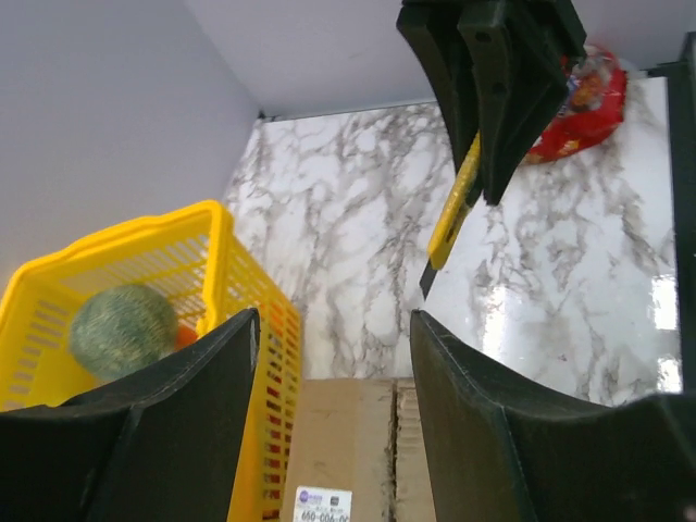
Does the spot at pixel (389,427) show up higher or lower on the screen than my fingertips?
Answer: lower
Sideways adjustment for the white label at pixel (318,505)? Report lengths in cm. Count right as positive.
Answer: -1.8
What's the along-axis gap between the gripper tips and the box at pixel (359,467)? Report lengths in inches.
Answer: 0.3
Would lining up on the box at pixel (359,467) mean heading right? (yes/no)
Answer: yes
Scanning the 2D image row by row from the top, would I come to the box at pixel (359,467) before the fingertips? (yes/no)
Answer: no
